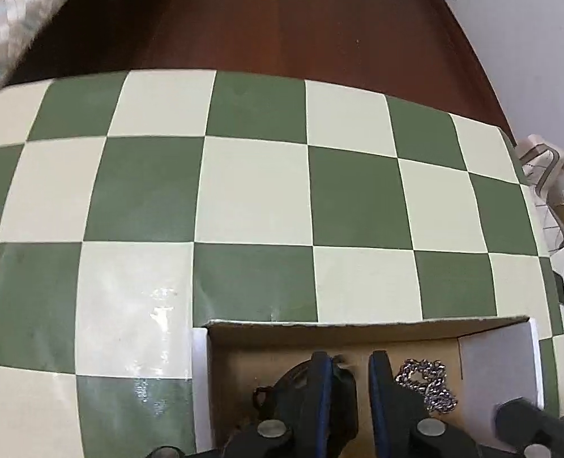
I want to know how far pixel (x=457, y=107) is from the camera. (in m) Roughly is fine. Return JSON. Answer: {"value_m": 1.01}
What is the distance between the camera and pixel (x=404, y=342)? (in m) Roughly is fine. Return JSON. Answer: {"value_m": 0.20}
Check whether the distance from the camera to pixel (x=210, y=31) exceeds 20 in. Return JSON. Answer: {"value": true}
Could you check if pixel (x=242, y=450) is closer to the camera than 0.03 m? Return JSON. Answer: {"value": false}
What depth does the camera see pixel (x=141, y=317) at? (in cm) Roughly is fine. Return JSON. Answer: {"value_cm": 19}
